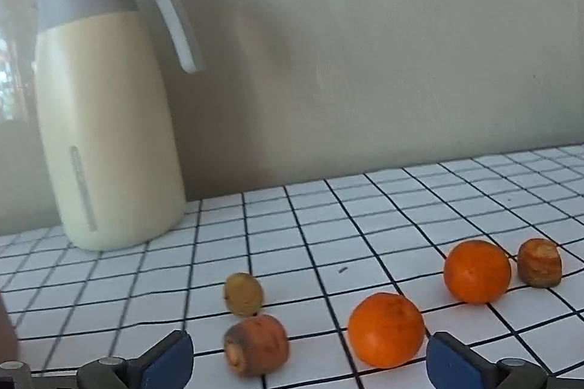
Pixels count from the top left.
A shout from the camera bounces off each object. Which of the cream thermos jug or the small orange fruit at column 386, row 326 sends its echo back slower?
the cream thermos jug
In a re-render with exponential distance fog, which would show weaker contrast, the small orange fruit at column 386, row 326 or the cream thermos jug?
the cream thermos jug
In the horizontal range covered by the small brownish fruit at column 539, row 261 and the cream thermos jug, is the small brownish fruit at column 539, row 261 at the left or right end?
right
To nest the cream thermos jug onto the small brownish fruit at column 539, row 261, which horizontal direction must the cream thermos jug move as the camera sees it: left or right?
right
